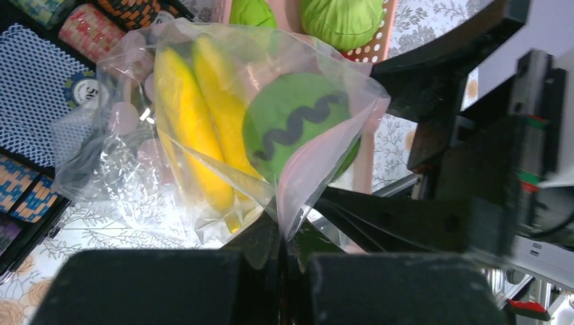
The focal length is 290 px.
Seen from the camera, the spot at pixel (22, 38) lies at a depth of 23.4 centimetres.
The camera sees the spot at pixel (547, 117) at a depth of 11.3 centimetres.
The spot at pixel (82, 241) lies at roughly 30.1 centimetres from the camera.
